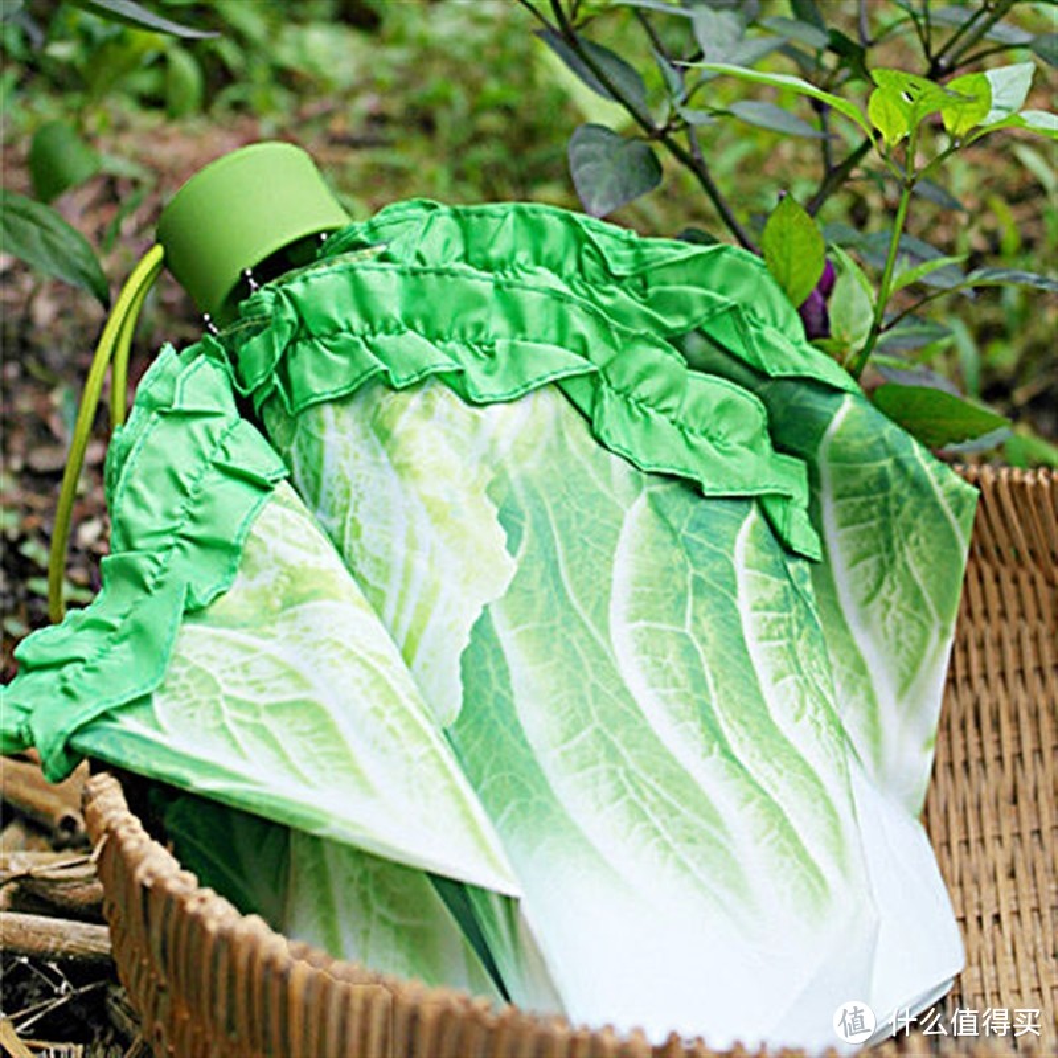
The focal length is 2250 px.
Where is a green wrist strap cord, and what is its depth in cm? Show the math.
Position in the image: (90, 401)
Opposite edges: (50, 618), (151, 247)
Span in pixels = √((151 − 50)² + (618 − 247)²) = 385 px
Physical span ≈ 12.7 cm
Depth = focal length × physical span ÷ span in pixels = 2250 × 12.7 ÷ 385 = 74.2 cm
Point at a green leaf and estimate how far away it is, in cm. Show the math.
Position in the image: (792, 86)
Opposite edges: (691, 64), (870, 126)
Span in pixels = √((870 − 691)² + (126 − 64)²) = 189 px
Physical span ≈ 5.9 cm
Depth = focal length × physical span ÷ span in pixels = 2250 × 5.9 ÷ 189 = 70.2 cm
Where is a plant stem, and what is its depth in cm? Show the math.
Position in the image: (889, 261)
Opposite edges: (857, 377), (918, 131)
Span in pixels = √((918 − 857)² + (377 − 131)²) = 253 px
Physical span ≈ 8.8 cm
Depth = focal length × physical span ÷ span in pixels = 2250 × 8.8 ÷ 253 = 78.3 cm
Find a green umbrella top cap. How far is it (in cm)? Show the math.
Position in the image: (244, 218)
Opposite edges: (172, 273), (315, 164)
Span in pixels = √((315 − 172)² + (273 − 164)²) = 180 px
Physical span ≈ 5.9 cm
Depth = focal length × physical span ÷ span in pixels = 2250 × 5.9 ÷ 180 = 73.8 cm
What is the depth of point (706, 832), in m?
0.657
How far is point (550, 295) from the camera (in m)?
0.724
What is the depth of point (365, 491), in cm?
69.8
